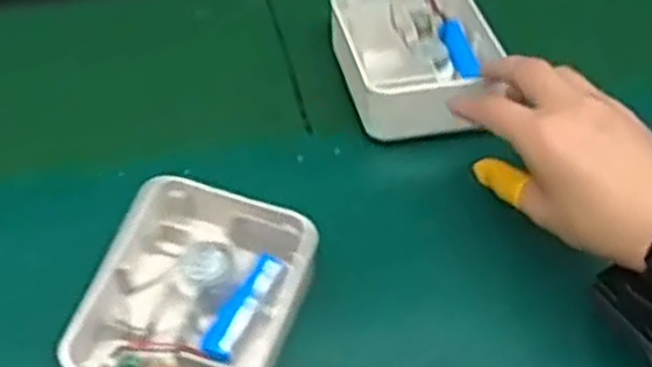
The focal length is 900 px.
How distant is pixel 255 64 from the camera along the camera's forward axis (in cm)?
66.6

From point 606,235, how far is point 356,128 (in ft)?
0.656

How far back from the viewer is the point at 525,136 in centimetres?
47.8

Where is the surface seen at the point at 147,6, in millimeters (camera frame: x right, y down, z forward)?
(-135, -134, 704)

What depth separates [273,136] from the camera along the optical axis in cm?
61.4

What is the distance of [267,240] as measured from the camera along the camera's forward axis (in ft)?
1.661

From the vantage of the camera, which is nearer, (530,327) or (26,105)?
(530,327)

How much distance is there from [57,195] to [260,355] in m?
0.206

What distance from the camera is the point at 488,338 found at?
1.672 ft

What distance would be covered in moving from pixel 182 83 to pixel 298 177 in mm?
138

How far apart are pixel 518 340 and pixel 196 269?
18.7 centimetres

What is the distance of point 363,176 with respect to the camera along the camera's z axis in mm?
575

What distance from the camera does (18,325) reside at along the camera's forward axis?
0.515 m

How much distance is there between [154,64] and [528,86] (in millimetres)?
289

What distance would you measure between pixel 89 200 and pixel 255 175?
0.107 m

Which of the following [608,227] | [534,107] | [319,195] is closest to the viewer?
[608,227]

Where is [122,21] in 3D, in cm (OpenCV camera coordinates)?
(-15.2, -12.1, 69.5)

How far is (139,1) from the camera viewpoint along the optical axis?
0.705 metres

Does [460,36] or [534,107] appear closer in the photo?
[534,107]

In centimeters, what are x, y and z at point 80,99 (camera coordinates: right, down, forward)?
(-17.3, -5.9, 65.3)

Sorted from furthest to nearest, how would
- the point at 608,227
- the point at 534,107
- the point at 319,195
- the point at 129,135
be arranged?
the point at 129,135 > the point at 319,195 > the point at 534,107 > the point at 608,227

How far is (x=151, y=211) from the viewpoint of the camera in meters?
0.515

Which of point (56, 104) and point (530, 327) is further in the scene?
point (56, 104)
